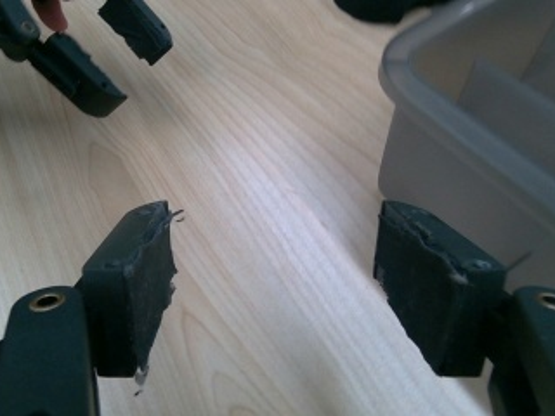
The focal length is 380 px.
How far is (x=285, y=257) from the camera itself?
0.186 metres

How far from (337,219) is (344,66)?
0.114 meters

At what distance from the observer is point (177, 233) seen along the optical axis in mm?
195

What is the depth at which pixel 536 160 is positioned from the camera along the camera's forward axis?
182 mm

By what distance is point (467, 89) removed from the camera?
190mm

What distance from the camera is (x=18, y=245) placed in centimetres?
19.6

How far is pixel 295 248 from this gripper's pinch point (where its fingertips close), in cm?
7.8

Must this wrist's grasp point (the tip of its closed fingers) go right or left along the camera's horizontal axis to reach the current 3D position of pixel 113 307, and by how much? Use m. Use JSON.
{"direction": "left", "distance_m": 0.029}

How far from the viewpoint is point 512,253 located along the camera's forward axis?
139 millimetres

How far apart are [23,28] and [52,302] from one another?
0.141m

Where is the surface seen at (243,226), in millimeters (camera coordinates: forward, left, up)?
(196, 18, -9)

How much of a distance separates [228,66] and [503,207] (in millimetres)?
193

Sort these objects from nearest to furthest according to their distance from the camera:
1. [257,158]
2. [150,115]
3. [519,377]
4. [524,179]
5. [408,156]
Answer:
[519,377] < [524,179] < [408,156] < [257,158] < [150,115]

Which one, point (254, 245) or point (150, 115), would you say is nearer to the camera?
point (254, 245)

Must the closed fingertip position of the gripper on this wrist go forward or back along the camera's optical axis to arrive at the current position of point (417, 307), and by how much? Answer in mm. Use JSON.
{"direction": "back", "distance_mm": 27}

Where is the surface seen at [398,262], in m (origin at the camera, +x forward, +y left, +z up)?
(0.093, -0.029, -0.013)

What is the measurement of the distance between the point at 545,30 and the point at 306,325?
18.9cm

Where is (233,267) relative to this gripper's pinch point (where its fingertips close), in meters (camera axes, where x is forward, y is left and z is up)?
(0.072, 0.021, -0.023)

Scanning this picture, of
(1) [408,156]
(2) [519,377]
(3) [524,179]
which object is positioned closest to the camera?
(2) [519,377]

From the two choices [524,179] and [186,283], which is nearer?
[524,179]

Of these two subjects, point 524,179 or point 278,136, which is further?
point 278,136

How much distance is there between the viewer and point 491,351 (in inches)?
2.87

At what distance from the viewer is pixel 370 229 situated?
0.192 meters

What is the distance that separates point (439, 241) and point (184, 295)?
130 mm

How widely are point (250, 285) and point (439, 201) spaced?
91 millimetres

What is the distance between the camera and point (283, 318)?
0.564 ft

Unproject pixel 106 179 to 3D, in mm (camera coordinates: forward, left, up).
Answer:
(215, 101, 17)
